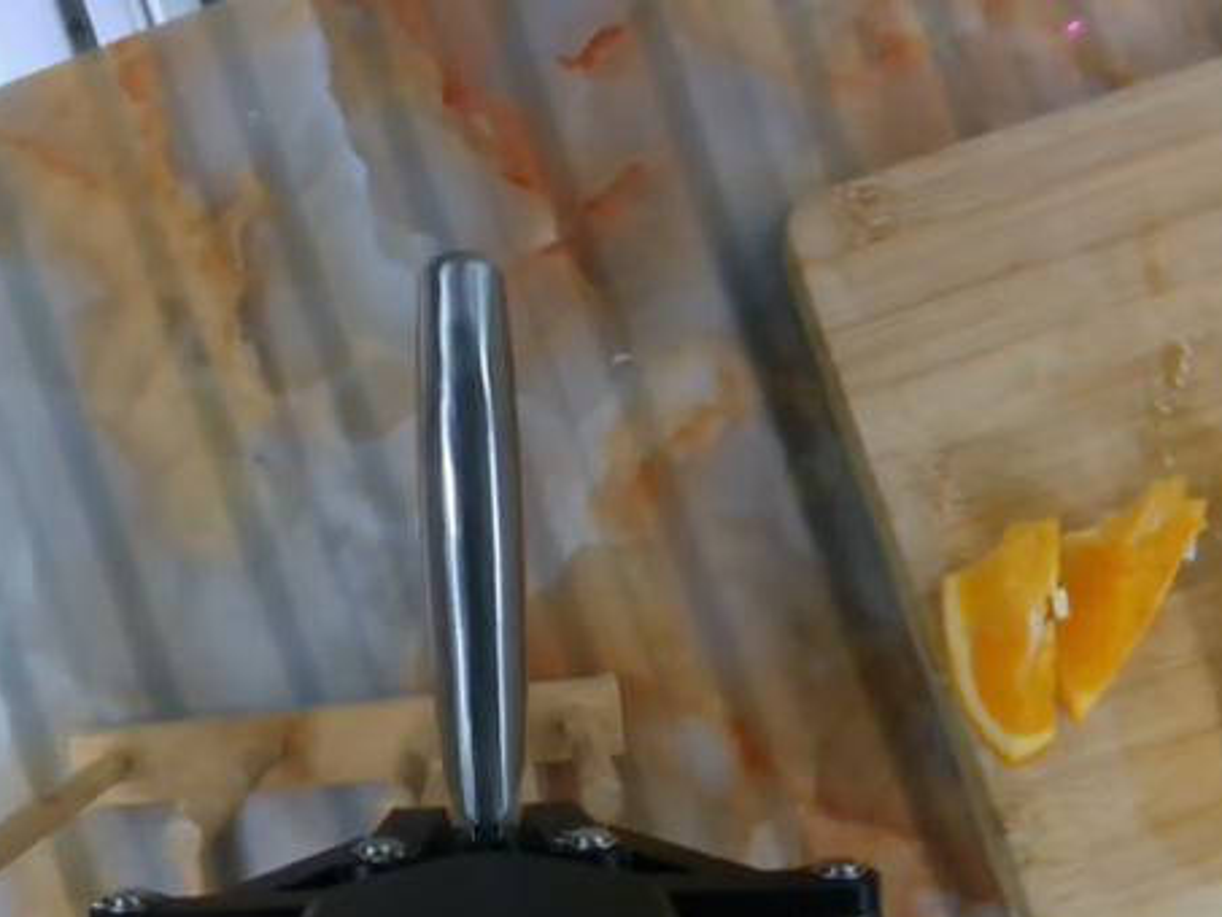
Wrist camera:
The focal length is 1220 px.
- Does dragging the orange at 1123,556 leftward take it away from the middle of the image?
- No
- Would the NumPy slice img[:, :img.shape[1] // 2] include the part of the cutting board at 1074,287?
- No
